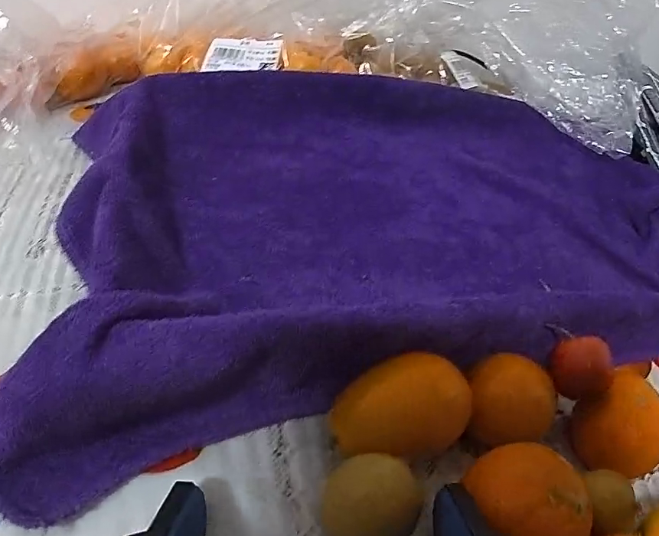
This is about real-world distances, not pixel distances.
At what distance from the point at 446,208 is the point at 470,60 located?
0.185 metres

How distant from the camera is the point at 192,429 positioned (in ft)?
0.405

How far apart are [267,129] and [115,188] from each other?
0.128 meters

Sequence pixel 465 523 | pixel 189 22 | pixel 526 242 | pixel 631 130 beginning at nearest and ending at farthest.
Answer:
pixel 465 523 < pixel 526 242 < pixel 631 130 < pixel 189 22

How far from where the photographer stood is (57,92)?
0.965ft

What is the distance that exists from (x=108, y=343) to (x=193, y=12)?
33.1cm

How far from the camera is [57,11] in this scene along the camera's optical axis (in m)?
0.345

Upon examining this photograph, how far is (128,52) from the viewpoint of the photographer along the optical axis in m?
0.335

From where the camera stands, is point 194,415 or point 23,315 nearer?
point 194,415

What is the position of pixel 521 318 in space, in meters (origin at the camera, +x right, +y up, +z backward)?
(0.061, -0.014, -0.142)

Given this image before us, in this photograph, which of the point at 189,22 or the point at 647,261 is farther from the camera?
the point at 189,22

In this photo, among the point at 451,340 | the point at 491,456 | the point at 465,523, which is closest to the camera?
the point at 465,523

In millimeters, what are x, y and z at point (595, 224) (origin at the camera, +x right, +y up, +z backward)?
(162, 34, -259)

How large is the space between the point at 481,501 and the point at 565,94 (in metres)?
0.336

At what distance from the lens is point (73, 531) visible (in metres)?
0.100

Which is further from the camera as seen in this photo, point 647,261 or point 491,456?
point 647,261

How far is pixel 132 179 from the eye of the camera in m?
0.171

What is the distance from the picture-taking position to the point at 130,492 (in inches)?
4.41

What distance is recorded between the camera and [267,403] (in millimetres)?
130

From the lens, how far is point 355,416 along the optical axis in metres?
0.122

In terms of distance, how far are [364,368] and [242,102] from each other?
19.5 centimetres

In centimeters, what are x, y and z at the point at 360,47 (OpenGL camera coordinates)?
(2.6, 18.9, -36.9)

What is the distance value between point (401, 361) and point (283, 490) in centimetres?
5.0
